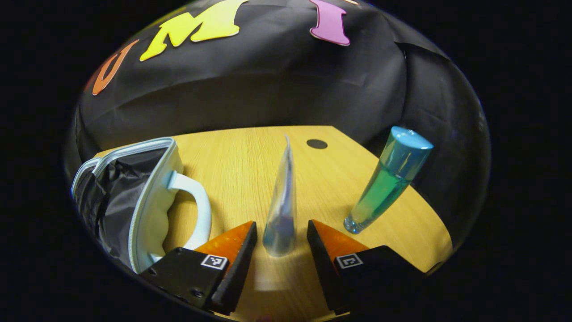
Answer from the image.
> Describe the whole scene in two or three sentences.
A fisheye view looks over a light wooden table, with two orange-tipped gripper fingers reaching in from the bottom. On the table are a pale blue item with a curved handle on the left, a narrow upright translucent object in the middle and a blue-capped green bottle on the right. Behind it all hangs a black sheet-like backdrop with colourful letters along the top.
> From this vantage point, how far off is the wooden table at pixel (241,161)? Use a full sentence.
In camera coordinates, the wooden table at pixel (241,161) has a depth of 0.268 m.
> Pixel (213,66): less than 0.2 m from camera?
no
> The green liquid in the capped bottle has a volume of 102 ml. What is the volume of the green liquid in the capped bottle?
102 ml
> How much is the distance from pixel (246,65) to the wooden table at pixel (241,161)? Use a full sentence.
From pixel (246,65) to the wooden table at pixel (241,161) it is 0.279 m.
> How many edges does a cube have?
A cube has twelve edges.
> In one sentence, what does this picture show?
It shows a gripper's view of a wooden table holding a few items, in front of a black backdrop decorated with colourful letters.
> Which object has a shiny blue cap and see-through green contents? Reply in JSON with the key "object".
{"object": "bottle"}
